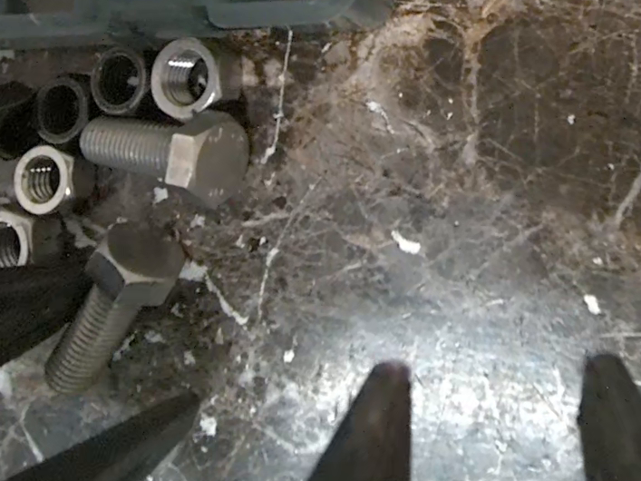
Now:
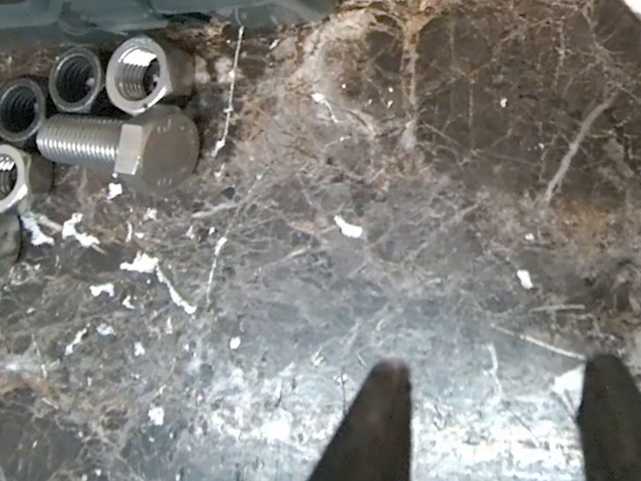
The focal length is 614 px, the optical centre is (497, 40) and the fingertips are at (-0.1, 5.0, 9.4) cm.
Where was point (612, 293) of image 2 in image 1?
out of view
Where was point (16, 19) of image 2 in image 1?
[62, 27]
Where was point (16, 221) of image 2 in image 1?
[59, 224]
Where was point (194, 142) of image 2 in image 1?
[244, 149]
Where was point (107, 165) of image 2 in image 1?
[155, 172]
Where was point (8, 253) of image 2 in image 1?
[52, 256]
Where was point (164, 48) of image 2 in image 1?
[212, 50]
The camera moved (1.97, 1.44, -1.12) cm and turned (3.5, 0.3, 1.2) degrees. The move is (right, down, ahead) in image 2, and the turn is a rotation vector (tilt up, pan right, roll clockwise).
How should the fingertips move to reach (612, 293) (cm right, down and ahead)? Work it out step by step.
Same point in image 1: out of view, so can't triangulate
Depth by eye: about 17.7 cm
Right of the camera: about 3.3 cm
Down from the camera: about 6.8 cm
From the fingertips = (right, down, depth) - fingertips = (3.3, 6.8, 17.7) - (-0.1, 5.0, 9.4) = (3.4, 1.8, 8.3) cm
Is that point where the fingertips would close? no
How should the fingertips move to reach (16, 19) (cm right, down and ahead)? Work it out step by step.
Same point in image 1: (62, 27)
Lens distortion: small
With the camera's turn undone = (62, 27) rotated by (-3.5, -0.3, -1.2) degrees = (57, 74)
Parallax in y = 74 - 19 = 55 px
Pixels from centre = 74 - 40 = 34 px
Depth = (focal length * move down - pixels from centre * move ahead) / parallax = (614 * 1.44 - 34 * (-1.12)) / 55 = (884.16 - (-38.08)) / 55 = 922.24 / 55 = 16.8 cm
Right of the camera = (x - centre x) * depth / focal length = (16 - 497) * 16.8 / 614 = -13.2 cm
Down from the camera = (y - centre y) * depth / focal length = (19 - 40) * 16.8 / 614 = -0.6 cm
From the fingertips = (right, down, depth) - fingertips = (-13.2, -0.6, 16.8) - (-0.1, 5.0, 9.4) = (-13.1, -5.6, 7.4) cm
Is that point where the fingertips would close? no
